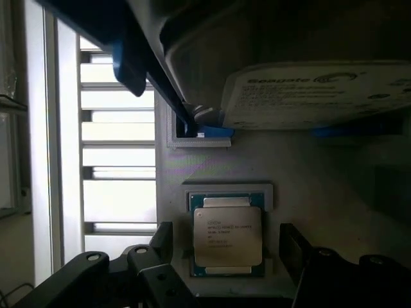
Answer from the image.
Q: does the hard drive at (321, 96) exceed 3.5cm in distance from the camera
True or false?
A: True
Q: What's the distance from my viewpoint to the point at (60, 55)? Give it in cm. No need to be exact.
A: 17cm
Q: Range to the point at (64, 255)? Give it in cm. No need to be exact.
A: 18cm
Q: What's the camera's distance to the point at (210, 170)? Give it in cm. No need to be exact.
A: 17cm
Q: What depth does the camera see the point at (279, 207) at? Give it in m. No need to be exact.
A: 0.17m
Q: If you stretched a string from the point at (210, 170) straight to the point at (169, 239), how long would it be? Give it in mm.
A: 53mm
